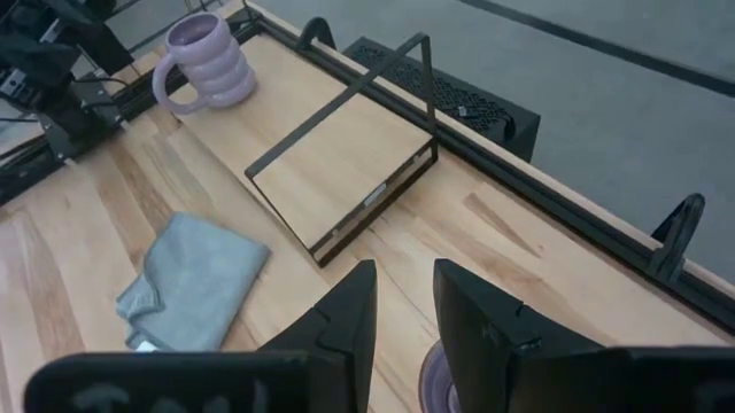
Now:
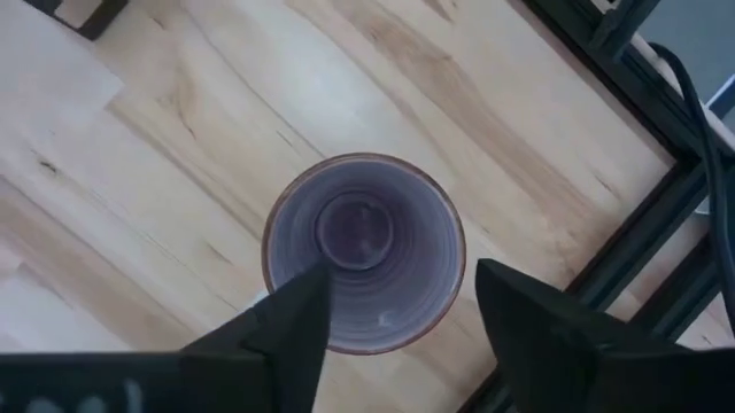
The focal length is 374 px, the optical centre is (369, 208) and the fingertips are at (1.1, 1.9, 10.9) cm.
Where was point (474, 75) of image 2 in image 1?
[562, 291]
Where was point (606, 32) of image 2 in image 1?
[658, 262]
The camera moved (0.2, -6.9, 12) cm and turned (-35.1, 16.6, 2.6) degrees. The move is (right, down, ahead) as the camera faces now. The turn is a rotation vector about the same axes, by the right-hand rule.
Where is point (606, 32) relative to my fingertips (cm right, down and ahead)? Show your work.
Match in image 1: (658, 262)
Lens distortion: small
Corrected for the turn = (658, 262) rotated by (35.1, -16.6, -2.6) degrees = (529, 17)
Parallax in x = 529 - 606 = -77 px
Pixels from centre = 529 - 369 = 160 px
Depth = (focal length · move right - pixels from centre · move ahead) / parallax = (374 · 0.2 - 160 · 12) / (-77) = (74.8 - 1920) / (-77) = -1845.2 / (-77) = 24.0 cm
Right of the camera ≈ 15.5 cm
Down from the camera ≈ -11.5 cm
Offset = (right, down, depth) - fingertips = (15.5, -11.5, 24.0) - (1.1, 1.9, 10.9) = (14.4, -13.4, 13.1) cm
If I closed now, would that point be between the fingertips? no
